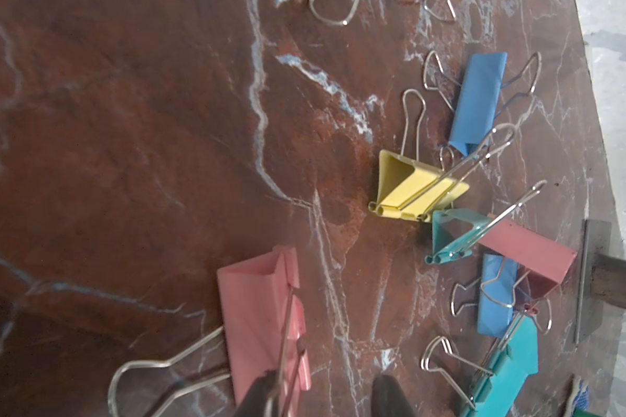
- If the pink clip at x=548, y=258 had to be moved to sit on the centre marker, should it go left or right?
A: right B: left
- B
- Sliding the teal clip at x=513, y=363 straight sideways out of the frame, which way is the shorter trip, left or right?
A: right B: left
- A
